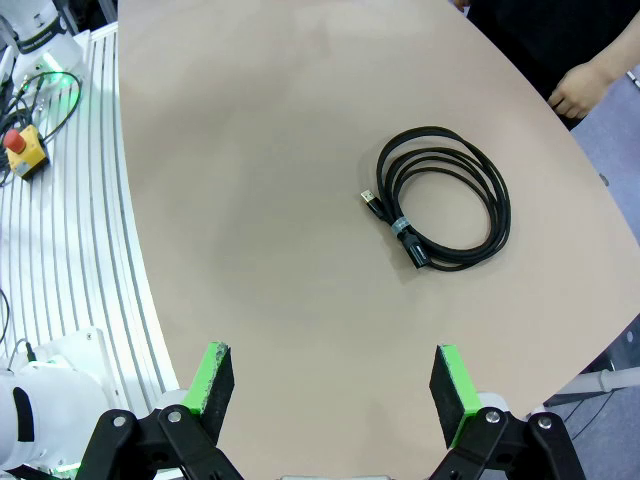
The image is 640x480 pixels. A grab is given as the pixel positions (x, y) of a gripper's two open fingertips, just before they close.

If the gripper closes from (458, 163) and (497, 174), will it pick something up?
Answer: No

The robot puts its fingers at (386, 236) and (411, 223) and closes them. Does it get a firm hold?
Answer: Yes

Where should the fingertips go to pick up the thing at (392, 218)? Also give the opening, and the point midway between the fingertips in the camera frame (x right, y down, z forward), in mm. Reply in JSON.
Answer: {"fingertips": [[382, 256], [418, 214]], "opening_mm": 63, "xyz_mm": [82, -13, 362]}

